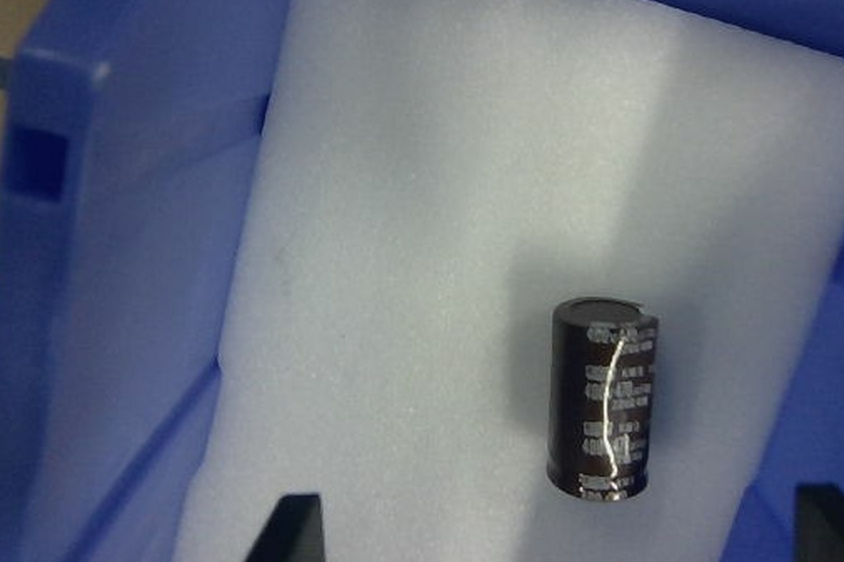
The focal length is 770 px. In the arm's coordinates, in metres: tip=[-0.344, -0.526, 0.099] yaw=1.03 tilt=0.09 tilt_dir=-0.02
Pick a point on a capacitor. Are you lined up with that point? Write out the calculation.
Capacitor: pixel (604, 341)
Going straight down, the gripper lands at: (517, 339)
Offset right in the picture ≈ 0.024 m
Offset up in the picture ≈ 0.010 m
Picture right, in the arm's axes = (cos(yaw), sin(yaw)) = (cos(1.03), sin(1.03)) = (0.515, 0.857)
Picture up, in the arm's axes = (-sin(yaw), cos(yaw)) = (-0.857, 0.515)
Move = offset right · picture right + offset up · picture up = 0.024 · (0.515, 0.857) + 0.010 · (-0.857, 0.515) = (0.004, 0.026) m
Goal = tip + move = (-0.344, -0.526) + (0.004, 0.026) = (-0.340, -0.500) m
Distance to move = √(0.004² + 0.026²) = 0.026 m
Lined up (within 0.02 m)? 0.026 ≥ 0.02, so no
